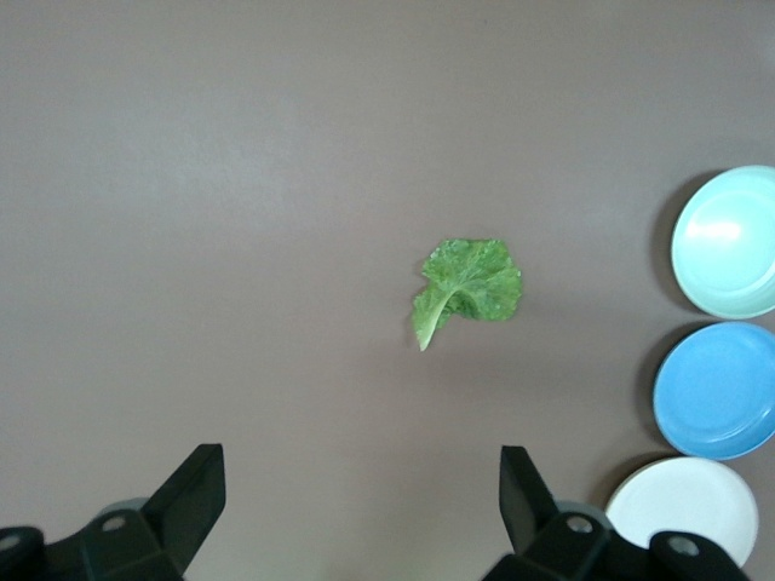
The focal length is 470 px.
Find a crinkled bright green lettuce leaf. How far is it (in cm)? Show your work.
Location: (475, 281)
Edges: (414, 302), (513, 265)
Size in pixels = sqrt((513 - 414)^2 + (302 - 265)^2) = 106 px
Physical size: about 14.0 cm
Depth = focal length * physical size / size in pixels = 470 * 14.0 / 106 = 62.1 cm
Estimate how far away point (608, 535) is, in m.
0.102
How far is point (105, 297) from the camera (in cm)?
61.3
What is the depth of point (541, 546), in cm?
9.8
